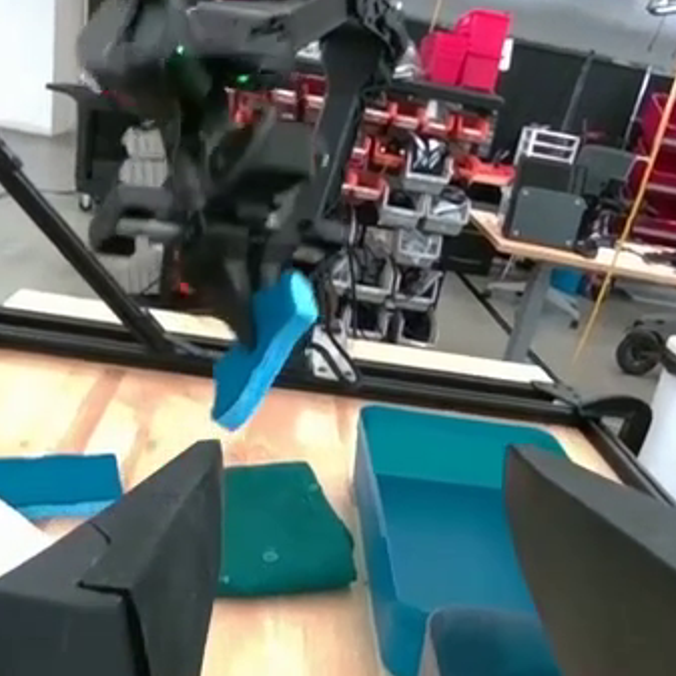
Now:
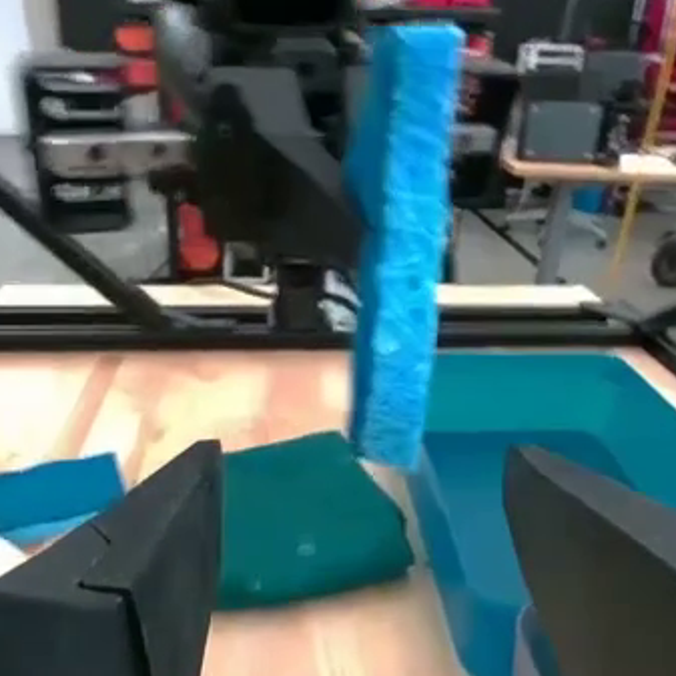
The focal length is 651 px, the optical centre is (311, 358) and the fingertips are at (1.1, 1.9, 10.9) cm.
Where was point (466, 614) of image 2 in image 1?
[391, 625]
